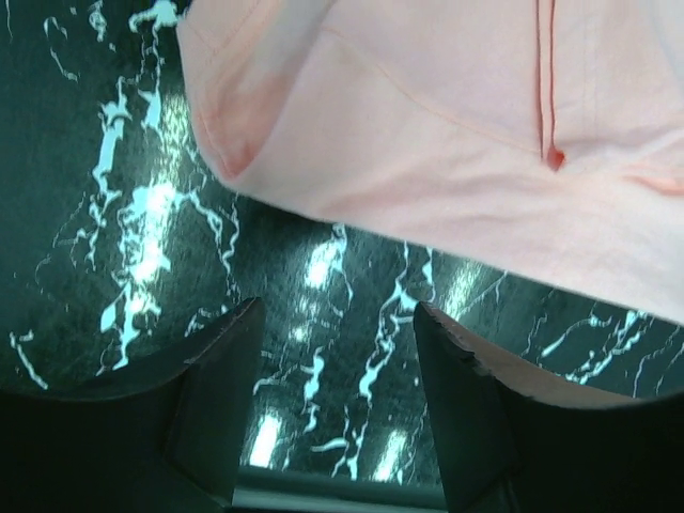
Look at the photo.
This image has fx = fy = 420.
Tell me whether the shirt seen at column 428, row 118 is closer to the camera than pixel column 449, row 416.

No

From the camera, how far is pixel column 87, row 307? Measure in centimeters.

Maybe 20.7 cm.

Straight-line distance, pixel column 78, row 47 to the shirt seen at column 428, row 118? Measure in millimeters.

About 155 mm.

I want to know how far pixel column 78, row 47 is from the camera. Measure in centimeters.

17.0 cm or so.

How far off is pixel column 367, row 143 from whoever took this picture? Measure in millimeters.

Pixel column 367, row 143 sits about 201 mm away.

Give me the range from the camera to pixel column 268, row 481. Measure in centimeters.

The depth is 26.6 cm.

